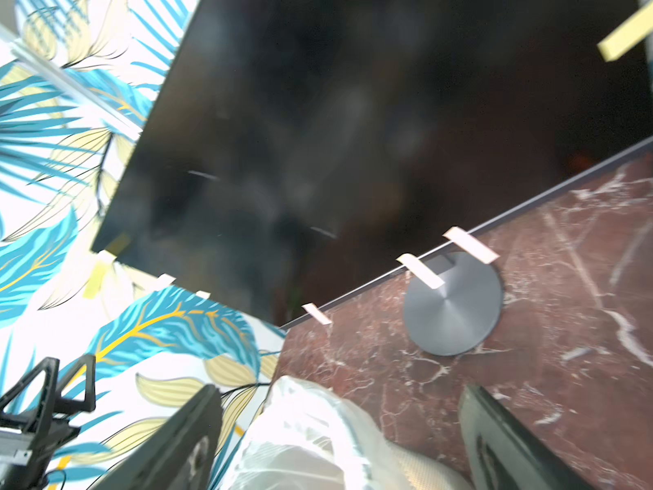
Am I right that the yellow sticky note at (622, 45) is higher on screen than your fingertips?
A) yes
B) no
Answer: A
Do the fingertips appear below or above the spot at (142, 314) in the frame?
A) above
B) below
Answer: B
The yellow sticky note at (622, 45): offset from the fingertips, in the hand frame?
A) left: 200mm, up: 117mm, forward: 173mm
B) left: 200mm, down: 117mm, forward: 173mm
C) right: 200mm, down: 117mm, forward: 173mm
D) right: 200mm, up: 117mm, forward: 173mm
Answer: D
